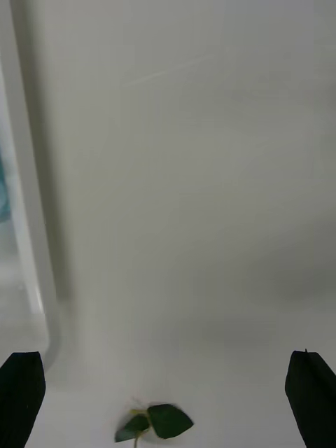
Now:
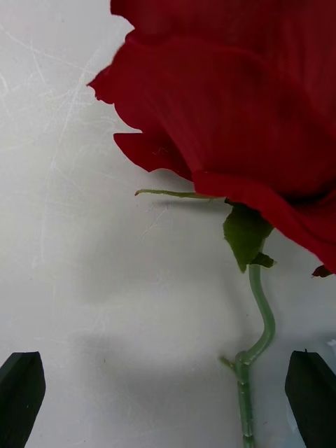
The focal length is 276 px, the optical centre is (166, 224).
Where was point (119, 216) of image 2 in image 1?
out of view
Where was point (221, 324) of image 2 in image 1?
out of view
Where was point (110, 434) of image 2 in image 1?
[306, 245]
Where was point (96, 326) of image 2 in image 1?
[318, 177]
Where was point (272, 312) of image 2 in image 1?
out of view
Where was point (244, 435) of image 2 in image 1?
out of view
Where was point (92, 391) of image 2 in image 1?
[303, 218]
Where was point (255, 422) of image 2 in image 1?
out of view
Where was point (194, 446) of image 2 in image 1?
out of view
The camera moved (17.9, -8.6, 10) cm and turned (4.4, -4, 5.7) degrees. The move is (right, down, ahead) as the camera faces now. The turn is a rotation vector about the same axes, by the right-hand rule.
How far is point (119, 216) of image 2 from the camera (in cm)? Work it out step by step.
Match in image 1: out of view, so can't triangulate
Depth by eye ≈ 12.0 cm
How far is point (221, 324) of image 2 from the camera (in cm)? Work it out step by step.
Match in image 1: out of view, so can't triangulate
Depth by eye ≈ 12.5 cm
